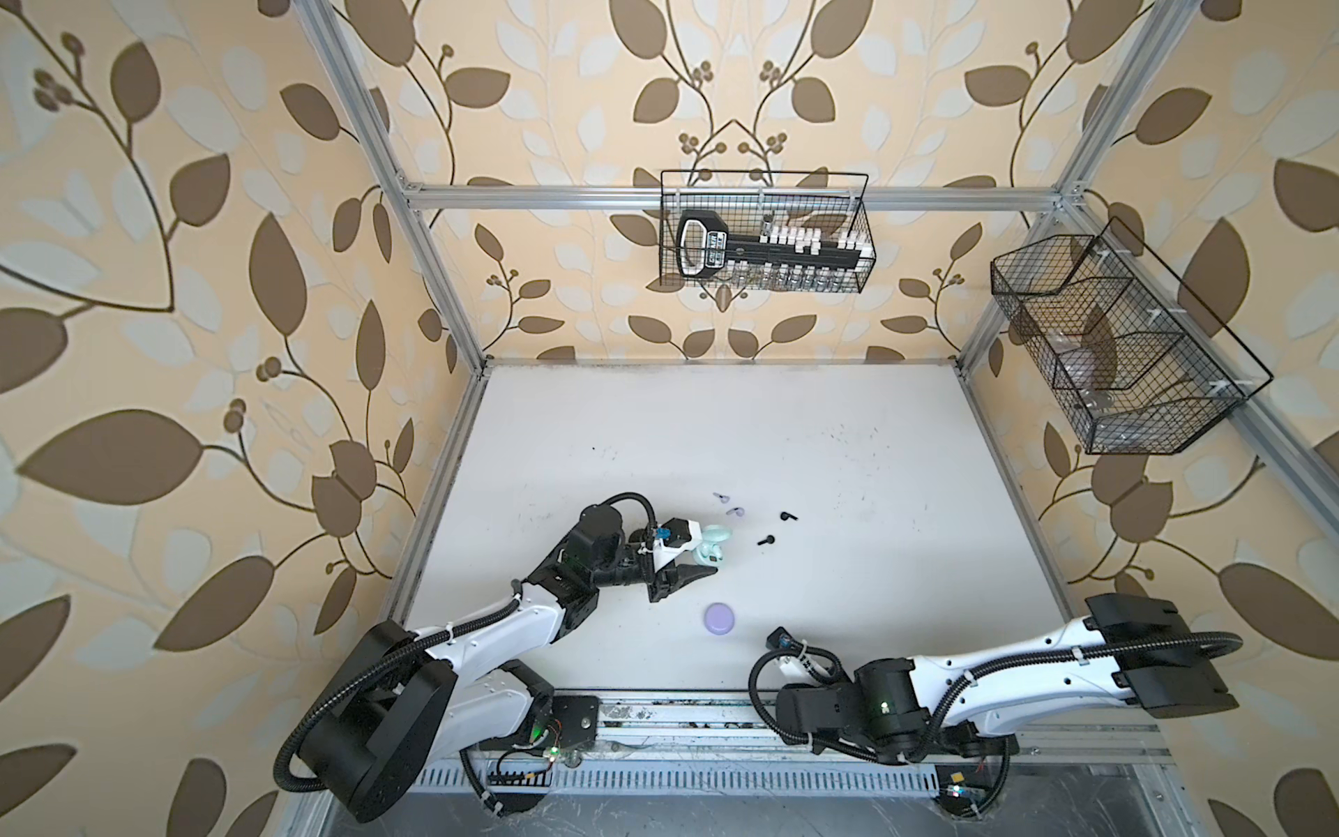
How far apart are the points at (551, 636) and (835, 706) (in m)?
0.335
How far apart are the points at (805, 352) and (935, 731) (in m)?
0.872
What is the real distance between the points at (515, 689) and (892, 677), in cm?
44.2
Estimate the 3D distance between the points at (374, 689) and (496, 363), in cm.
88.5
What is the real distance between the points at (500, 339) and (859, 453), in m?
0.857
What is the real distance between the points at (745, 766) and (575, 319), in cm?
90.8
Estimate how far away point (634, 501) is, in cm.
71.5
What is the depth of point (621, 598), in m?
0.874
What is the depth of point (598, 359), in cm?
126.1
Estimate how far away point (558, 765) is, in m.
0.722
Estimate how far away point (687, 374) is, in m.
1.231
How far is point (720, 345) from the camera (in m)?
1.227
